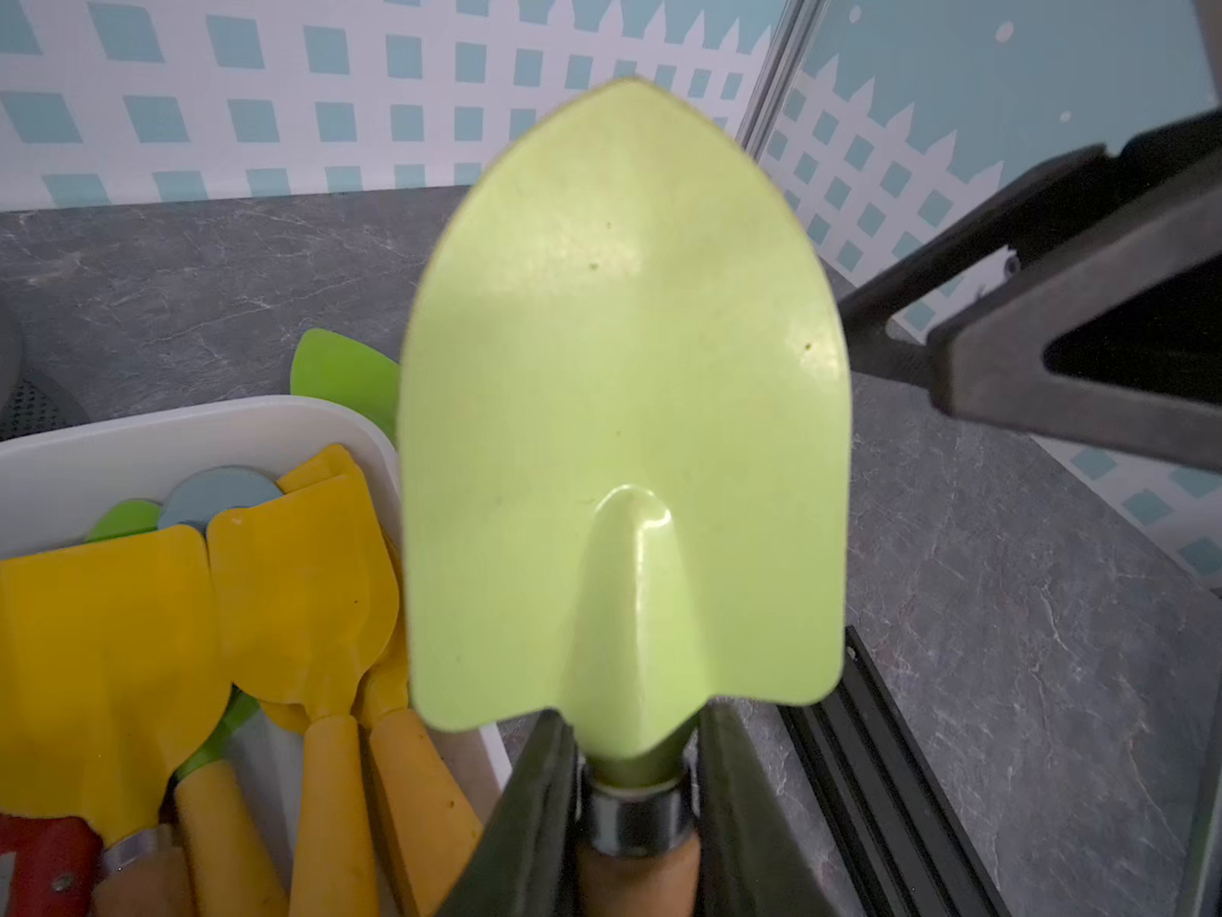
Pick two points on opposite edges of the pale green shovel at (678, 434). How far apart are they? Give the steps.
Physical size ≈ 6.8 cm
Endpoints: (398, 423), (850, 441)
Size in pixels = √((850 - 398)² + (441 - 423)²) = 452 px
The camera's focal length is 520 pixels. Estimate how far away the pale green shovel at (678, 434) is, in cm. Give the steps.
Depth = focal length · physical size / size in pixels = 520 · 6.8 / 452 = 7.8 cm
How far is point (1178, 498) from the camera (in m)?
0.521
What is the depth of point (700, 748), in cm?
7.0
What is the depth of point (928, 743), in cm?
29.8
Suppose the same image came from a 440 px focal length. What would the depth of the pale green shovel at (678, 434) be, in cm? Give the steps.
Depth = focal length · physical size / size in pixels = 440 · 6.8 / 452 = 6.6 cm
